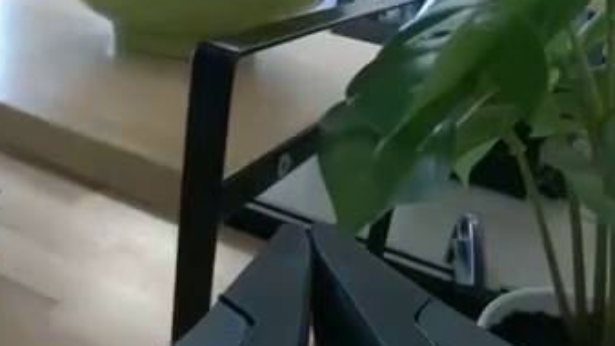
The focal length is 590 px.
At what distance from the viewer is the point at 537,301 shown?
0.782ft

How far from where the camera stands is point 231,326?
2.66 inches

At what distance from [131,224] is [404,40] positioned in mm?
269

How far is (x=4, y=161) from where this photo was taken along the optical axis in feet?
1.45

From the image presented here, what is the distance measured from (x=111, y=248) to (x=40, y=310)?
0.223 feet

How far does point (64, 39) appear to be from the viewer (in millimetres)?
236

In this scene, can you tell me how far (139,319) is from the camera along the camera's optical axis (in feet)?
1.00

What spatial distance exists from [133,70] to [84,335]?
15.1 centimetres

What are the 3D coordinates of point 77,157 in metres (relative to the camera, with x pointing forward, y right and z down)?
(0.155, -0.062, -0.004)

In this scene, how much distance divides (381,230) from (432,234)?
86mm

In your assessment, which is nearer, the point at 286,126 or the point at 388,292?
the point at 388,292

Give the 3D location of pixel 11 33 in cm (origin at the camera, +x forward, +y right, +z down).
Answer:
(23.4, -12.3, -5.8)

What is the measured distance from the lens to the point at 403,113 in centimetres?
14.3

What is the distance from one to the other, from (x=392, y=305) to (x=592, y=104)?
0.400 feet

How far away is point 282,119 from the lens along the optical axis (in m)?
0.18

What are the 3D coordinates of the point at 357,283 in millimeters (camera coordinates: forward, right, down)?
(82, 7, 15)

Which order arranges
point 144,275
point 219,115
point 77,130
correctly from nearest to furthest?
1. point 219,115
2. point 77,130
3. point 144,275

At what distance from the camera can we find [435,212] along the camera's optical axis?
0.47 m

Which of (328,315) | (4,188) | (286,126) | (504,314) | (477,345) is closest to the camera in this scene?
(477,345)

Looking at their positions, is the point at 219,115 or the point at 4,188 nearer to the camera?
the point at 219,115

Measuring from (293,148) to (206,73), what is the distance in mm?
55

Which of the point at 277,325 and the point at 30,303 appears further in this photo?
the point at 30,303

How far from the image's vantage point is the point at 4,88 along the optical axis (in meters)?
0.17
